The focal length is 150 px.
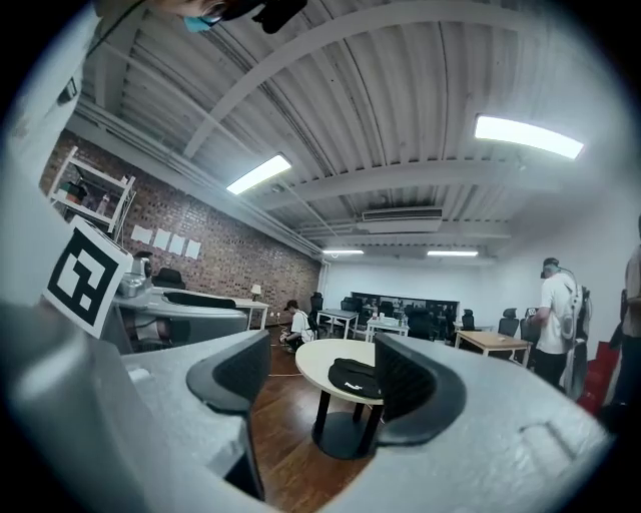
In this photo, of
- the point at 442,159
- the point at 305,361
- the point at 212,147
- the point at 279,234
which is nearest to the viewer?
the point at 305,361

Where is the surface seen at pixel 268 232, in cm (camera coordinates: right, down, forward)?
(-129.5, -59.8, 350.9)

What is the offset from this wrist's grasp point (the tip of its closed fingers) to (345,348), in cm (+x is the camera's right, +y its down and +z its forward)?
(20.8, 76.0, 112.6)

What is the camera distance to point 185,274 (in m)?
2.04

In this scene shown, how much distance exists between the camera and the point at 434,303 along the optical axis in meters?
3.93

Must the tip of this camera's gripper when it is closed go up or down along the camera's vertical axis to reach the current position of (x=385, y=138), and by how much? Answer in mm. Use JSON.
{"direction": "up", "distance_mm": 1442}

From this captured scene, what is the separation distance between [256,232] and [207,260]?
1.28 meters

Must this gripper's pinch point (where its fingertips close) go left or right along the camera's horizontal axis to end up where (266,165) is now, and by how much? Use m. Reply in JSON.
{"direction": "left", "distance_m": 0.571}

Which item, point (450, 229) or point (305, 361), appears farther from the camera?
point (450, 229)

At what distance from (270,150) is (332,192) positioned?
1.09 metres

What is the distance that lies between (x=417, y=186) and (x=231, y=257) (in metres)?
3.62

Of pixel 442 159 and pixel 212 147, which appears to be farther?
pixel 212 147

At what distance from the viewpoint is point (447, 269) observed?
389.3 centimetres

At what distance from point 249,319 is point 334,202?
10.300ft

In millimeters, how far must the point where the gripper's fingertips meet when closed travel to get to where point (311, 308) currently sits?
4683

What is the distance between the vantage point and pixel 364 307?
4.95 m

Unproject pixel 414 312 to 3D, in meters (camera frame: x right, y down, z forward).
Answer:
(2.057, 1.224, 2.992)

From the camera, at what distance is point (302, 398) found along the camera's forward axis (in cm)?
128.0

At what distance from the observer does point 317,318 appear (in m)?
3.41

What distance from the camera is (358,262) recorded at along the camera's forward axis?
5015 millimetres

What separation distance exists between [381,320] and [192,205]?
4.08 meters

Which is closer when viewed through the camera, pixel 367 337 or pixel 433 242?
pixel 367 337

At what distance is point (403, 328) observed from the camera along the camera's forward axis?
7.939ft

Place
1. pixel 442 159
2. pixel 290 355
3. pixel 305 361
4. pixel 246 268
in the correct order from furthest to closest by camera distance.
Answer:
pixel 246 268 → pixel 290 355 → pixel 442 159 → pixel 305 361

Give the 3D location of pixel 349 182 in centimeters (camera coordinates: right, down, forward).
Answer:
(38.1, -108.0, 203.3)

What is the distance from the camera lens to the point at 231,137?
1.30 metres

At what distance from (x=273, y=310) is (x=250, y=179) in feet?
10.80
